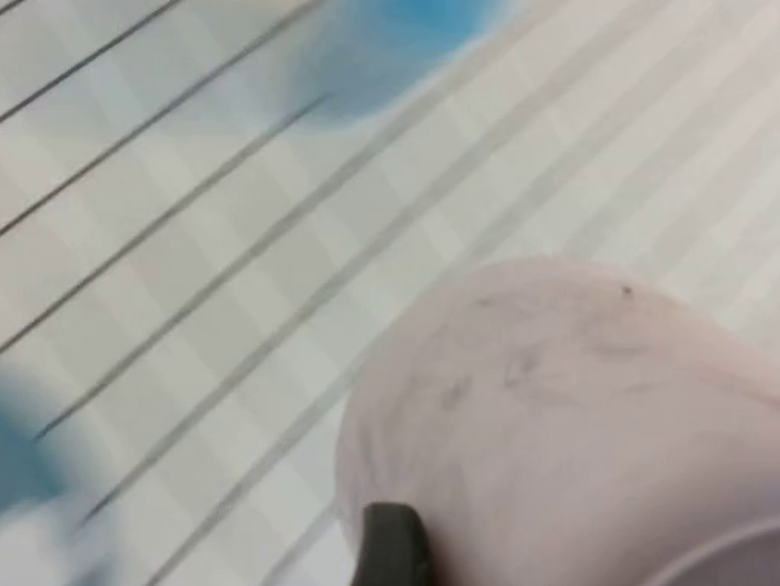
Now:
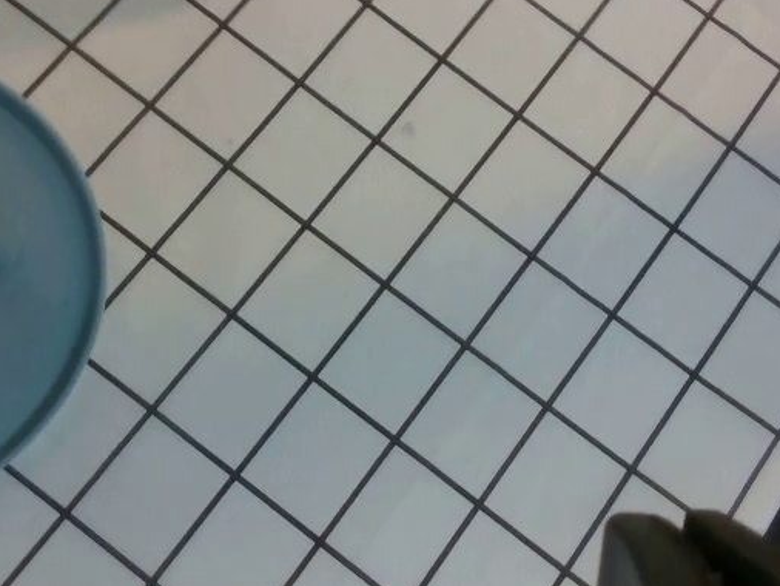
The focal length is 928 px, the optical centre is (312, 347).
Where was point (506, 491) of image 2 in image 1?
out of view
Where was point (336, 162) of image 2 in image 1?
[310, 518]
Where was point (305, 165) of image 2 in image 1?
[285, 519]
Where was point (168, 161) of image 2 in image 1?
[169, 506]
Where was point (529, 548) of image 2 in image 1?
out of view
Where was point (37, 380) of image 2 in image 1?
out of view
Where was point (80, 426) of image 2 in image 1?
out of view
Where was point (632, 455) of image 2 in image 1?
out of view
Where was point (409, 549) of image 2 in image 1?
out of view
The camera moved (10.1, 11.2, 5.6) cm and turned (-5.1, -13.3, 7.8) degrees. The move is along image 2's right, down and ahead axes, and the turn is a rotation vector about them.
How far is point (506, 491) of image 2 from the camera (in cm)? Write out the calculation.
Same point in image 1: out of view, so can't triangulate
Estimated depth ≈ 35.8 cm
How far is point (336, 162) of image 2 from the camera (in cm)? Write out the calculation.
Same point in image 1: (310, 518)
Lens distortion: small
With the camera's turn undone = (310, 518) rotated by (5.1, 13.3, -7.8) degrees = (546, 421)
Disparity in y = 421 - 162 = 259 px
Pixels from centre = 421 - 347 = 74 px
Depth = (focal length × move down - pixels from centre × move ahead) / disparity = (928 × 11.2 - 74 × 5.6) / 259 = (10393.6 - 414.4) / 259 = 9979.2 / 259 = 38.5 cm
